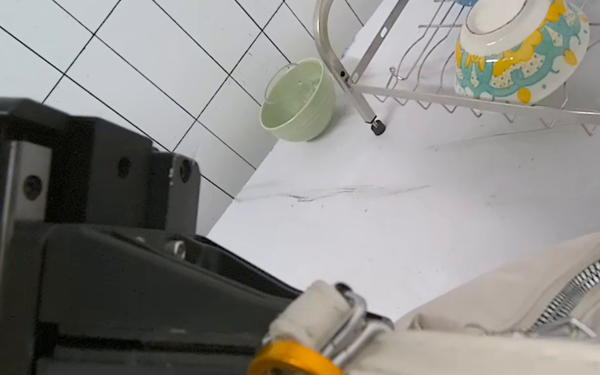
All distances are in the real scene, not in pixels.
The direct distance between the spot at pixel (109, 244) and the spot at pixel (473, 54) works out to 35 cm.
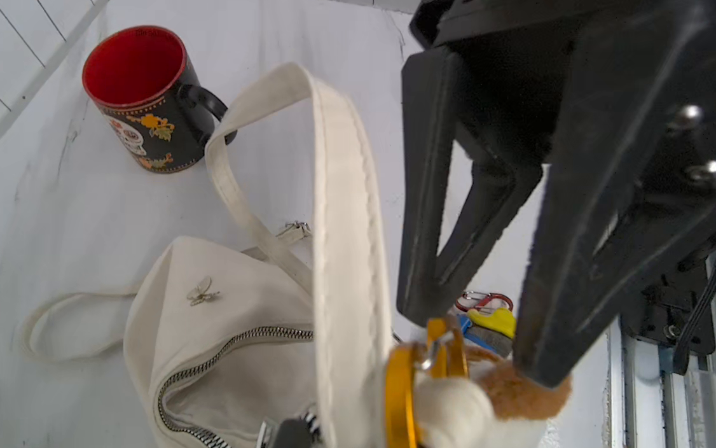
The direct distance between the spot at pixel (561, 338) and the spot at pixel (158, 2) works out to 66 cm.
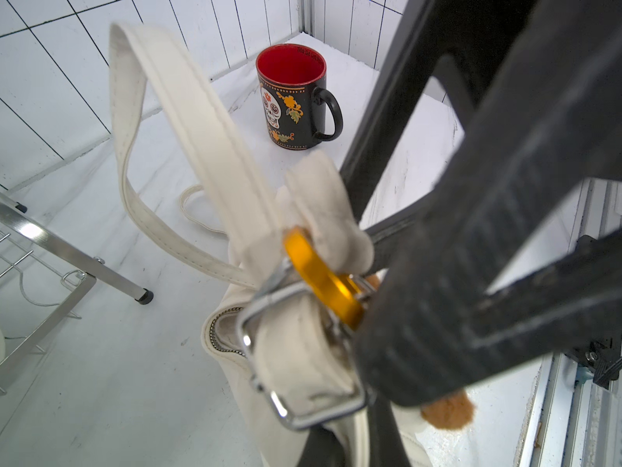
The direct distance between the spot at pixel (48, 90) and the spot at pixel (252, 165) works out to 51 cm.
